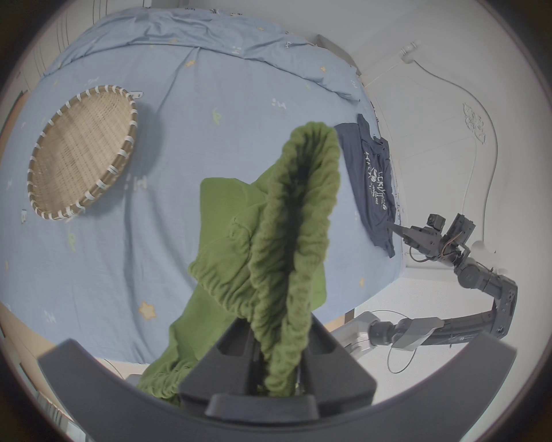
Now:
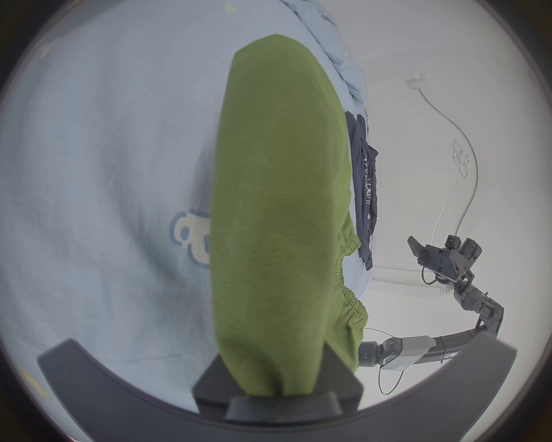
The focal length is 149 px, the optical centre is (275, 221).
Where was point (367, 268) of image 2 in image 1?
[390, 256]
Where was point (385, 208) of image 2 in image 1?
[409, 194]
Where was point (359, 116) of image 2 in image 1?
[359, 115]
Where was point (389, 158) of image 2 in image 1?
[404, 142]
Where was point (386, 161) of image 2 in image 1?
[402, 147]
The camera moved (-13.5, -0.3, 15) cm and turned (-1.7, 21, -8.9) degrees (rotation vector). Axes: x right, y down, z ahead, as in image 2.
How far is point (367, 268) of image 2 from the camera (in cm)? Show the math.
In image 1: (390, 256)
Lens distortion: too large to triangulate
Depth ≈ 55.3 cm
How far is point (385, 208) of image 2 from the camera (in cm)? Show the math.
In image 1: (409, 194)
Lens distortion: too large to triangulate
Depth ≈ 71.6 cm
